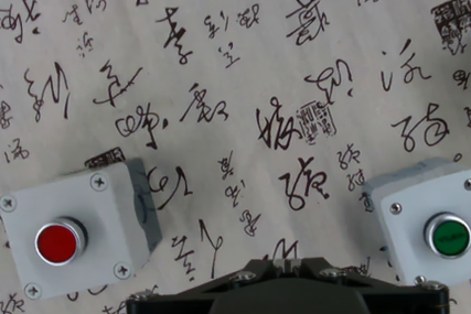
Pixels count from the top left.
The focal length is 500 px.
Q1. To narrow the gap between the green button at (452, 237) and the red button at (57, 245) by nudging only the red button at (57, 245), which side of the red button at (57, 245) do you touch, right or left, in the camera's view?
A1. Left.

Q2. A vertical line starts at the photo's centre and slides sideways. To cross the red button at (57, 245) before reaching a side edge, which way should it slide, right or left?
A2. Left.

